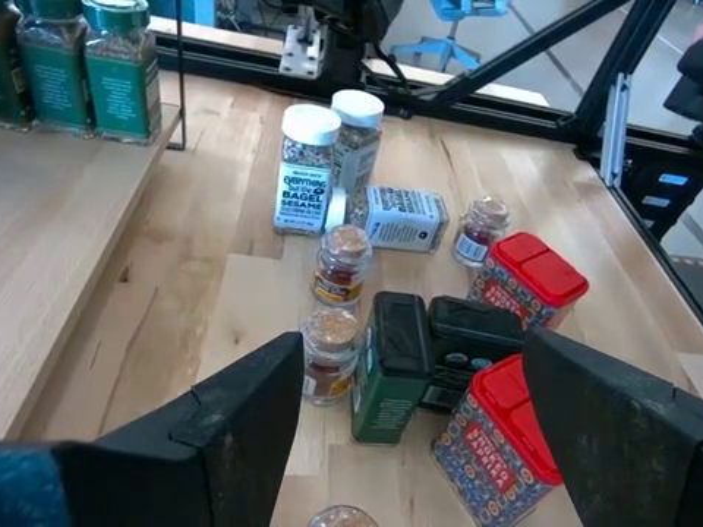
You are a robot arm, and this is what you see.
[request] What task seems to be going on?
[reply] The gripper seems to be sorting or picking up seasoning containers, perhaps to place them on the shelf.
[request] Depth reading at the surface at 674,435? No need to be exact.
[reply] 2 in
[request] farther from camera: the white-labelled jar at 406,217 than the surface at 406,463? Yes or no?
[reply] Yes
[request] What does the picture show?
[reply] Two dark gripper fingers reach over a wooden surface holding assorted spice jars and tins, with more green-lidded jars on a raised wooden shelf to the left.
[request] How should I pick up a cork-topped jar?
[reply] Grip it gently around its glass body rather than by the cork, which could pull out.
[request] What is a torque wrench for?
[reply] It tightens a bolt or nut to a specific torque.
